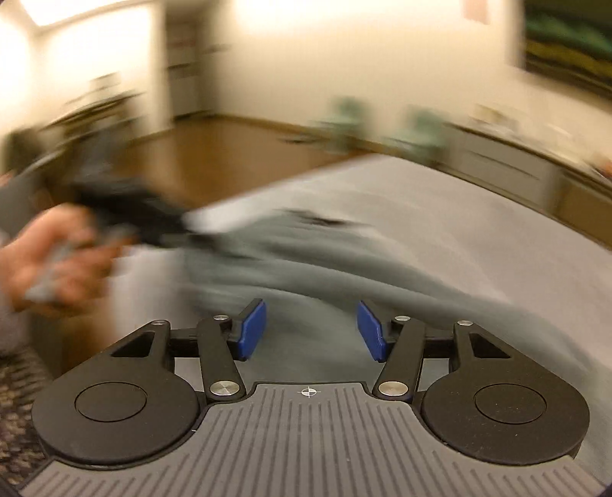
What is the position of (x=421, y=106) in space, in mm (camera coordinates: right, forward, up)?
(801, 1794, 1083)

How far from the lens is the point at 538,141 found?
1.257 m

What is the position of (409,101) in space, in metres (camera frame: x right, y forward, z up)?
(0.728, 1.845, 1.146)

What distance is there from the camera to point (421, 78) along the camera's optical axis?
1.669 metres

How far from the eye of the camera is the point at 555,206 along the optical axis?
1.101 metres

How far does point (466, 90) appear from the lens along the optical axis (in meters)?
1.476

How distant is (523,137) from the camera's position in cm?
132.9

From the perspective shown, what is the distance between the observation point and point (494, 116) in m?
1.418

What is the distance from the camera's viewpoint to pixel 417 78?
5.564 ft

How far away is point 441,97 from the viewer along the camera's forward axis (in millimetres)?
1638

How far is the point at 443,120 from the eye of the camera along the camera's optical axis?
1.713m
